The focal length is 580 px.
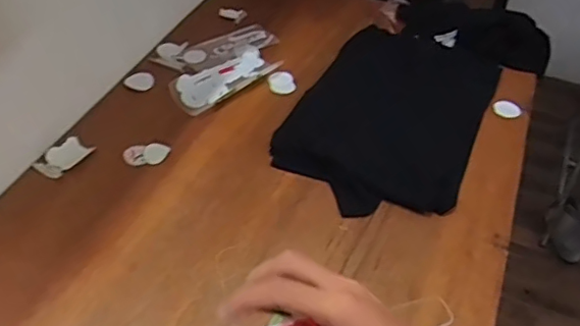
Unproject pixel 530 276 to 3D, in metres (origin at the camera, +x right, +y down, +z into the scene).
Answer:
(0.815, 0.384, 1.899)

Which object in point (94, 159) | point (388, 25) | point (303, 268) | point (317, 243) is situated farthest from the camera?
point (388, 25)

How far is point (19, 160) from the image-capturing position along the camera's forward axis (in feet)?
3.735

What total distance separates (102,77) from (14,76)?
0.769 ft

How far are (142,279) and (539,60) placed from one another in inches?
43.30

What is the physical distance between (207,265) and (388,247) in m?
0.322

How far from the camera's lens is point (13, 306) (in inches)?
36.13

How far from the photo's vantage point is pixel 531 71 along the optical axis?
1.441 meters

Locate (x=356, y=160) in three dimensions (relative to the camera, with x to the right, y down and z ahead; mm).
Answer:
(130, -3, 1120)

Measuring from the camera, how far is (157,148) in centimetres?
118.9

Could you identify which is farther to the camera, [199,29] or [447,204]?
[199,29]

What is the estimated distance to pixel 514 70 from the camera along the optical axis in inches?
54.48

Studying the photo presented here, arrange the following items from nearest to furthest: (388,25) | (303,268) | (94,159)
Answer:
(303,268) → (94,159) → (388,25)

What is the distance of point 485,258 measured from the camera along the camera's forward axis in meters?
1.011

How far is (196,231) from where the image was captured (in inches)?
40.38

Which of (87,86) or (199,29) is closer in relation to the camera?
(87,86)

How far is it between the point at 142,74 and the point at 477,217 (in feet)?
2.660

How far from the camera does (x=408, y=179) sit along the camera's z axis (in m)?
1.098

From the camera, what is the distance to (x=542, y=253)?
1.957m

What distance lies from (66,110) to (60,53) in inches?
4.49

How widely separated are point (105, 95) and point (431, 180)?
73.8 centimetres

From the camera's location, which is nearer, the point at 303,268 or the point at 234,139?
the point at 303,268

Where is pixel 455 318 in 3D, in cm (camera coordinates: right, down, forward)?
(27.4, 25.7, 92.9)
